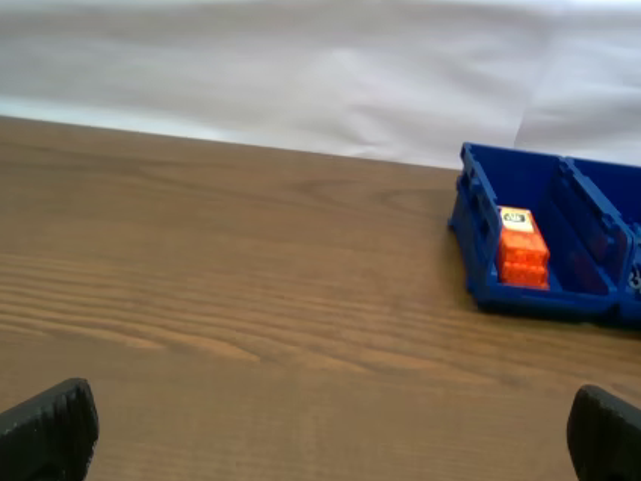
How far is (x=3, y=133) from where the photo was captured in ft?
1.88

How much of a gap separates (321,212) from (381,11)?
9.10 inches

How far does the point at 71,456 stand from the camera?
93 mm

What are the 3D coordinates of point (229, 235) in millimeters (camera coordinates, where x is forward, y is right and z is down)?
(444, -83, -5)

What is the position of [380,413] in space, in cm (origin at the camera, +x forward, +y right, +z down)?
(29.9, 3.6, 10.5)

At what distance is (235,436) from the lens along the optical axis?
10.86 inches

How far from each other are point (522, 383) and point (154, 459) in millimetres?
235

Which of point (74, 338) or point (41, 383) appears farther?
point (74, 338)

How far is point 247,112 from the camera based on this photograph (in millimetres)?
603

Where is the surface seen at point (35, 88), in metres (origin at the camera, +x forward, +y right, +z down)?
(0.602, -0.354, -0.189)

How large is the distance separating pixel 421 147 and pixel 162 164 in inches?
12.25

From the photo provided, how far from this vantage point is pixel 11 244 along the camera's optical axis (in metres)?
0.40

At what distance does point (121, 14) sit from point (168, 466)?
493mm

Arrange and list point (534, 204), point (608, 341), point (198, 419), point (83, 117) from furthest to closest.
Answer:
point (83, 117), point (534, 204), point (608, 341), point (198, 419)

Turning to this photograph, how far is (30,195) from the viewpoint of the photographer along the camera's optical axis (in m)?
0.46

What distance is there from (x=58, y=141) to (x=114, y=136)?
62 millimetres

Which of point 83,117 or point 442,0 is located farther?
point 83,117

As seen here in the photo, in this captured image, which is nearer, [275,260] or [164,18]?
[275,260]

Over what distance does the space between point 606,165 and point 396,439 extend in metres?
0.35

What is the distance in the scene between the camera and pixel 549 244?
457 millimetres

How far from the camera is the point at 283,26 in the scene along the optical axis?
54.2 cm

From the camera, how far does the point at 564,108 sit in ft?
1.88

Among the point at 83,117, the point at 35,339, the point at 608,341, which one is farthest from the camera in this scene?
the point at 83,117
